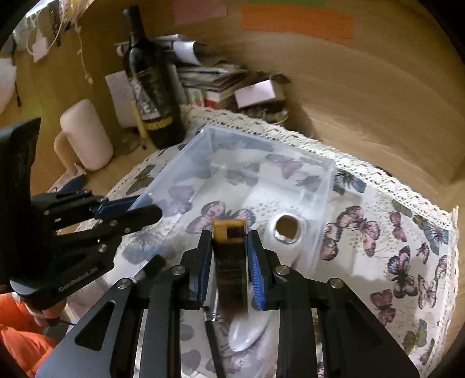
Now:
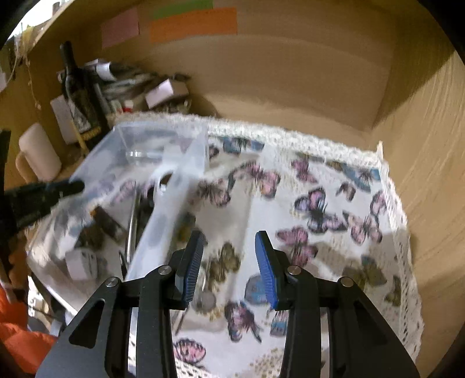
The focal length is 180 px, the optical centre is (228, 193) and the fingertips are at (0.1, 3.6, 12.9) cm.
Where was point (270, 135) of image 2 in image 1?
[372, 175]
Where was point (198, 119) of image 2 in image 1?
[301, 138]
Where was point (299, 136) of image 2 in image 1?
[397, 183]
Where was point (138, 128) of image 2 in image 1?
[230, 136]
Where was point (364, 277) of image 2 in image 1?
[416, 339]
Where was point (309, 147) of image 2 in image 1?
[402, 197]
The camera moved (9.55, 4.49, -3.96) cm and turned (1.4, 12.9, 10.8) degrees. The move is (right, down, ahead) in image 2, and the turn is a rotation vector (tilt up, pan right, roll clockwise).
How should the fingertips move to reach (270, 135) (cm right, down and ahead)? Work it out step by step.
In image 1: (372, 175)
Lens distortion: too large to triangulate
Estimated depth ≈ 31.4 cm
Right of the camera ≈ 7.8 cm
Down from the camera ≈ -10.7 cm
From the fingertips = (right, down, depth) - fingertips = (7.8, -10.7, 31.4) - (0.1, 3.6, 12.9) = (7.7, -14.3, 18.5) cm
Is that point where the fingertips would close? no
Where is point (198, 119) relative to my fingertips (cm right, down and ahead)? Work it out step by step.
In image 1: (301, 138)
Lens distortion: too large to triangulate
Estimated depth ≈ 31.8 cm
Right of the camera ≈ -5.7 cm
Down from the camera ≈ -13.9 cm
From the fingertips = (right, down, depth) - fingertips = (-5.7, -13.9, 31.8) - (0.1, 3.6, 12.9) = (-5.8, -17.5, 18.9) cm
Is that point where the fingertips would close? no
